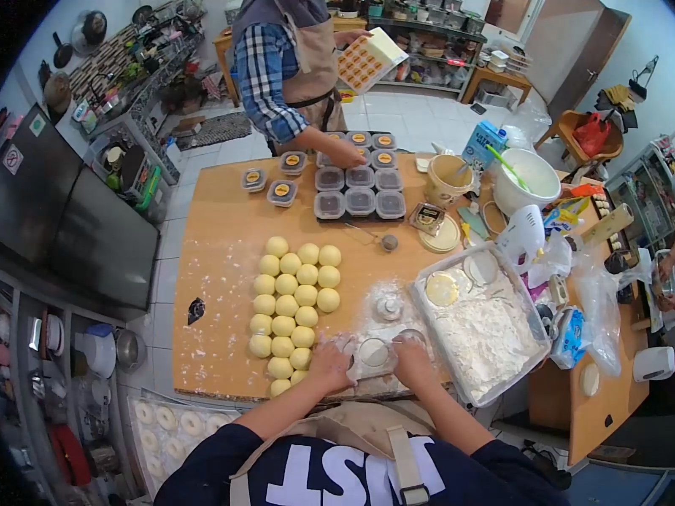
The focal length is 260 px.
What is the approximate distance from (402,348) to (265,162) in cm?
68.0

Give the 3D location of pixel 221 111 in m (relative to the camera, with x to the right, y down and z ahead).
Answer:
(-1.045, -1.243, 1.881)

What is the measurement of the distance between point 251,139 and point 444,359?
1971mm

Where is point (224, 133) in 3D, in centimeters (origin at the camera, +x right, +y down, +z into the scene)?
(-95.1, -98.7, 184.0)

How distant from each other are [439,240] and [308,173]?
1.454 feet

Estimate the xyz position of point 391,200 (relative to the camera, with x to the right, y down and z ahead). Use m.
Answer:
(0.143, -0.142, 0.677)

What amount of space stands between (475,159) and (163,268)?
1.85 m

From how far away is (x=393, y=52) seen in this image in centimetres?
76.3

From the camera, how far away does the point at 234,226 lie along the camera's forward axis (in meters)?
0.71

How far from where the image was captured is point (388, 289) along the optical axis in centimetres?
63.3

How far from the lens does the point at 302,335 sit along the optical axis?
579mm

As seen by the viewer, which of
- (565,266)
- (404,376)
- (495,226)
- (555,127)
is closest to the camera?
(404,376)

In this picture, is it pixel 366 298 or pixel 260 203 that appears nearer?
pixel 366 298

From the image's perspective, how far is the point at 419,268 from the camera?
653 mm

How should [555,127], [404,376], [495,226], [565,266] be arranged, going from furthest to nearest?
1. [555,127]
2. [495,226]
3. [565,266]
4. [404,376]

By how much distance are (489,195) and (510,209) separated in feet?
0.49

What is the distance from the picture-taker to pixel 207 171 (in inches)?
31.28

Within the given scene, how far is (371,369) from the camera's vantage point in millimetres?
544

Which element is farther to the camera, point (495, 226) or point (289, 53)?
point (495, 226)

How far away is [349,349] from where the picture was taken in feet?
1.75

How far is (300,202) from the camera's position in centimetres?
73.7

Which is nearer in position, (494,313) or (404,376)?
(404,376)

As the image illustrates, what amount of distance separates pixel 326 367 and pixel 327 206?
15.55 inches
